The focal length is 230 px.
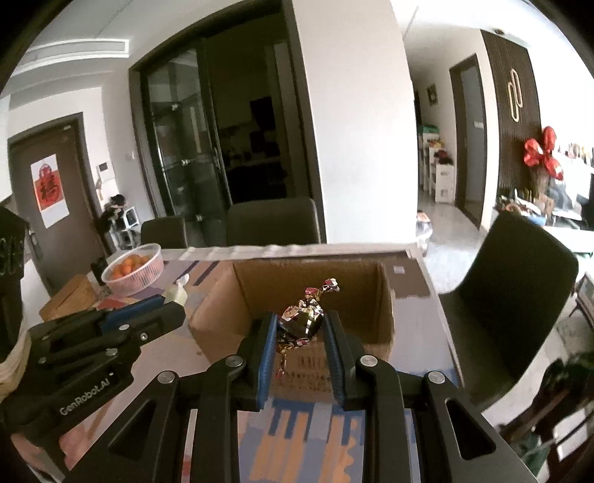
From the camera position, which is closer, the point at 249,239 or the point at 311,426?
the point at 311,426

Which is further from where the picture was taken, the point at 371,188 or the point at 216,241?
the point at 216,241

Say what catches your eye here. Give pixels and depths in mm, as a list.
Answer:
- shiny foil-wrapped candy (303, 320): 116 mm
- open brown cardboard box (386, 297): 251 mm

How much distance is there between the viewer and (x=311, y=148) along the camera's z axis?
4.109 ft

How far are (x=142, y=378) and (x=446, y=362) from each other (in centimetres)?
55.1

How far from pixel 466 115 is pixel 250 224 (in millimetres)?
3422

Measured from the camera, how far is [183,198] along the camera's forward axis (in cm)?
181.6

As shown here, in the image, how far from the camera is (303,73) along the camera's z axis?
39.89 inches

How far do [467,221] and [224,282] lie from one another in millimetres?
3085

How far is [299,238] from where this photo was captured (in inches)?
32.23

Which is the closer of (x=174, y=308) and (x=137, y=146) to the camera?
(x=174, y=308)

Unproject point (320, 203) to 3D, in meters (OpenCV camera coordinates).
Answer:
(0.129, -0.334, 1.417)

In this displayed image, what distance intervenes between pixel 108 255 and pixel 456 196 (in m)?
4.602

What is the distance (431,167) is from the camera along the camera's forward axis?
3.004 m

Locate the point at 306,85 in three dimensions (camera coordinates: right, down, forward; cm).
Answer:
(3.7, -98.2, 105.2)

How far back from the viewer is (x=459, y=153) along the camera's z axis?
246.3 cm

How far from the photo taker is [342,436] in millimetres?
228

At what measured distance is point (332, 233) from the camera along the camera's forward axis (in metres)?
1.502
